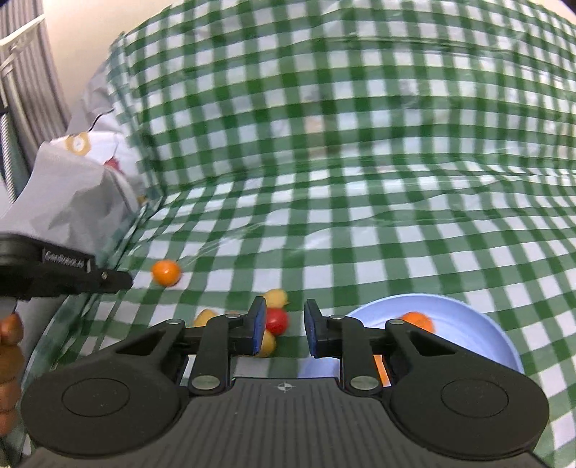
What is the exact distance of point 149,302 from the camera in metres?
0.307

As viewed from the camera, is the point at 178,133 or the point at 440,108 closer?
the point at 440,108

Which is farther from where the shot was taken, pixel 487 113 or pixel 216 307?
pixel 487 113

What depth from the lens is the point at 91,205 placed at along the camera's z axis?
1.166 feet

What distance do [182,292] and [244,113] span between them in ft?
1.068

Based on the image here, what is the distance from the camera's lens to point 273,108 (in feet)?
1.432

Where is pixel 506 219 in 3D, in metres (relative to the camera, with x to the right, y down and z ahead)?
(0.326, -0.031, 0.297)

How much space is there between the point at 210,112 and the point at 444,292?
0.470 m

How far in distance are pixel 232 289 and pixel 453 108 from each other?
0.486 metres

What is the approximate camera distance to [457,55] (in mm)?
330

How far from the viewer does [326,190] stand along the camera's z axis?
424mm

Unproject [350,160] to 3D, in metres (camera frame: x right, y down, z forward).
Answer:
(0.119, -0.148, 0.472)

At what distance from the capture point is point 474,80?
34.1cm

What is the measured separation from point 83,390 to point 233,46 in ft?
1.705

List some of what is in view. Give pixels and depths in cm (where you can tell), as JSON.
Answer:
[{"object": "orange", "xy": [418, 321]}, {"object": "red fruit", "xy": [276, 321], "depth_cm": 25.0}, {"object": "checked cloth", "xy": [360, 180], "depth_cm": 42.4}, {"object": "light blue plate", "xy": [467, 324], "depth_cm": 20.1}]

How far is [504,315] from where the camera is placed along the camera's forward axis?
209mm

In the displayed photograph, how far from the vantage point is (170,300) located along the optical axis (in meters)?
0.306

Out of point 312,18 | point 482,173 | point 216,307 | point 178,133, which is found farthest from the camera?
point 178,133
